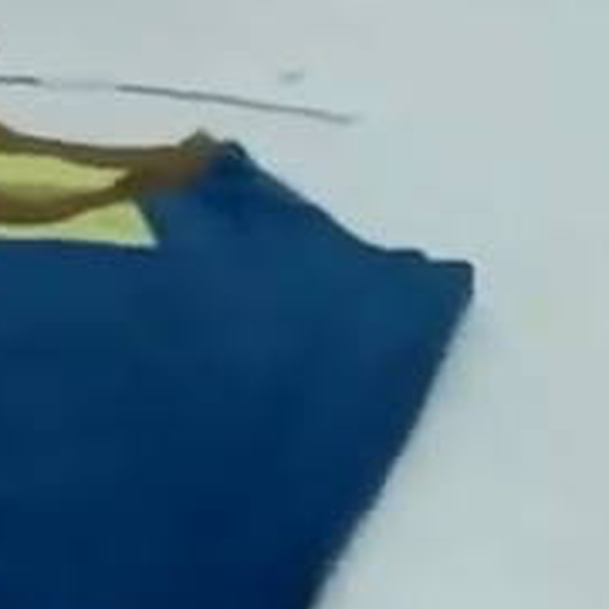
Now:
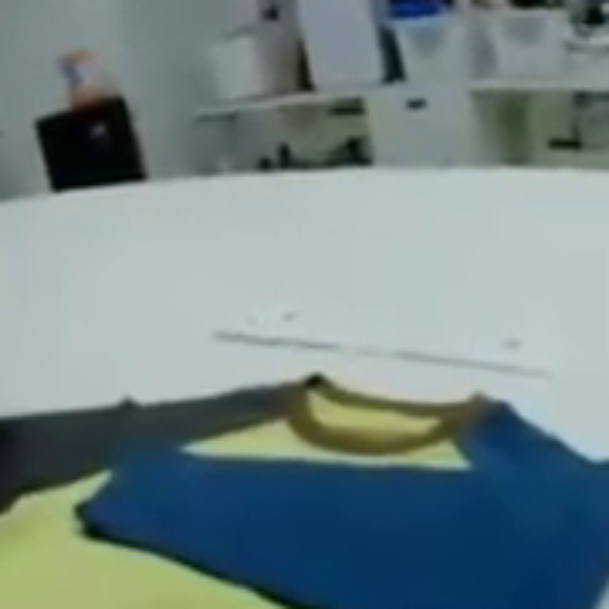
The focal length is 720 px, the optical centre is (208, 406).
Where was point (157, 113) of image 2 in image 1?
out of view
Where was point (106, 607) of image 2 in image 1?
out of view
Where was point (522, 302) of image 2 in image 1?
[315, 36]
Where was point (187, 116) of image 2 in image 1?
out of view
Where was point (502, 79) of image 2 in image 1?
out of view
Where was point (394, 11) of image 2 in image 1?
out of view
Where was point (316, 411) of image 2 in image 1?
out of view
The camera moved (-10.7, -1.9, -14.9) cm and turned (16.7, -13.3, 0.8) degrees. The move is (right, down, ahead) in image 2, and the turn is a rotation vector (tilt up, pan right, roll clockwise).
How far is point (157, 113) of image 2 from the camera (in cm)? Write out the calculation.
Same point in image 1: out of view, so can't triangulate
Estimated depth ~ 284.7 cm
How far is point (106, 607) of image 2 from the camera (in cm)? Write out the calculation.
Same point in image 1: out of view, so can't triangulate
Estimated depth ~ 34.9 cm
